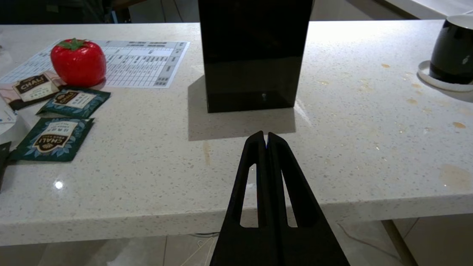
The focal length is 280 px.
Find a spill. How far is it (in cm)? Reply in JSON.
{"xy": [455, 177], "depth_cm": 32.2}
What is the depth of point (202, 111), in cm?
41.4
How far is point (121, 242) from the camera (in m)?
1.20
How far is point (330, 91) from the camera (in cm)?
46.6
